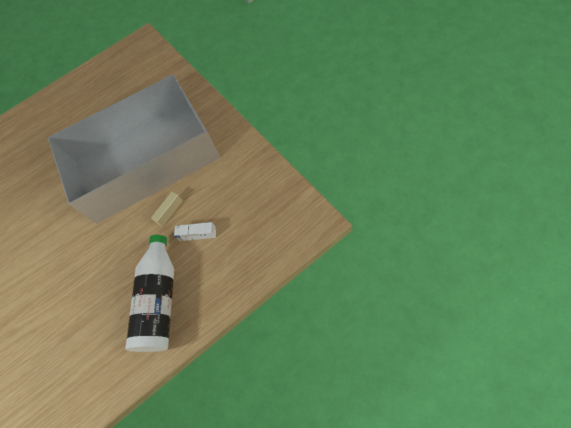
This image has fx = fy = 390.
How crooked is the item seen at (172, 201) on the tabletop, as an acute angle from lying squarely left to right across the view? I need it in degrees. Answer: 58
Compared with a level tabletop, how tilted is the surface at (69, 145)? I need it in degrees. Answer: 90
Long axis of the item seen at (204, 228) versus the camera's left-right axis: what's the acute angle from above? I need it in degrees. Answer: 2
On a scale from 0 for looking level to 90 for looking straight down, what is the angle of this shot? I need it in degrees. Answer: 63
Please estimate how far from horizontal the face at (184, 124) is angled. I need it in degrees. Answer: 0
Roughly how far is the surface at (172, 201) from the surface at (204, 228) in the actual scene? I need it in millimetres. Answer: 89
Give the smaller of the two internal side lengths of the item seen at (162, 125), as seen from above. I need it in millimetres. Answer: 166
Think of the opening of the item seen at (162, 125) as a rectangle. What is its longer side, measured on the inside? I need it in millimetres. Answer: 265
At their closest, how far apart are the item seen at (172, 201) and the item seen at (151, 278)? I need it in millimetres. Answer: 35
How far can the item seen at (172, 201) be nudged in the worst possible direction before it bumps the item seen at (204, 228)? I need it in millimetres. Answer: 35
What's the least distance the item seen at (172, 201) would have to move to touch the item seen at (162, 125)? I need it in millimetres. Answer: 34
